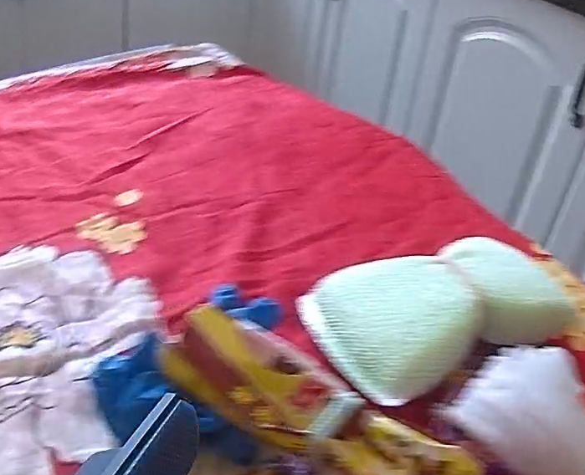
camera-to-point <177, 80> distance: 20.5 inches
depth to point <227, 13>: 60.6 inches
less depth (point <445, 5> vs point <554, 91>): Point <554, 91>
